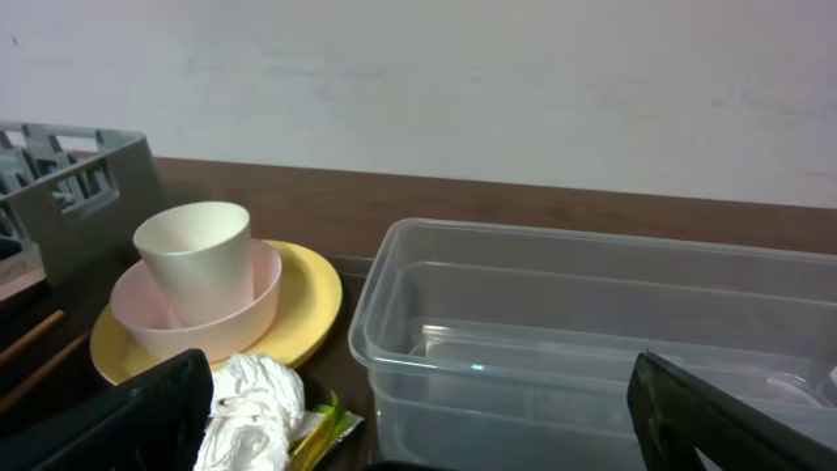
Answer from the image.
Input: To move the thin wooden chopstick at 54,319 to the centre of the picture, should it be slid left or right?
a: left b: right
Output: b
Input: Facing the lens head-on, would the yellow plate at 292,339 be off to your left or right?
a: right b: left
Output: a
